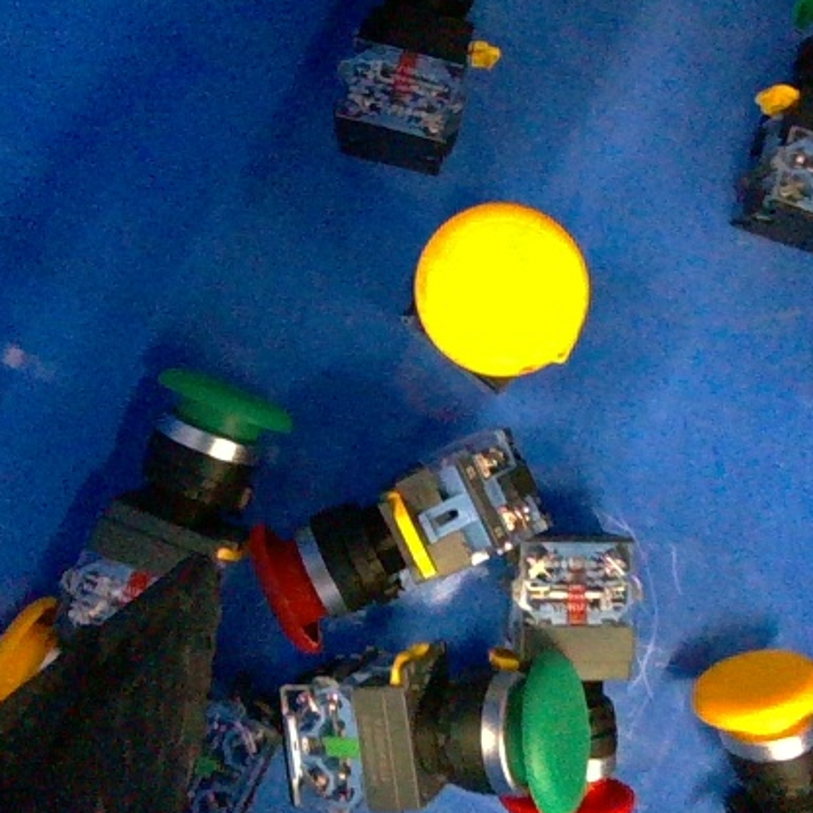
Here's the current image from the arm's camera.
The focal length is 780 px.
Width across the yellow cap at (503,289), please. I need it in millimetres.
36 millimetres

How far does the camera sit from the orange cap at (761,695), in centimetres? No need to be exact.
20 centimetres

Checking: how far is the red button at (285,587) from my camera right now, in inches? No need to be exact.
7 inches

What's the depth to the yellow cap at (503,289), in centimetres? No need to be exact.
16 centimetres

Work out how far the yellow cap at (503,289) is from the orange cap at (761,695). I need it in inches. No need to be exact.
5 inches

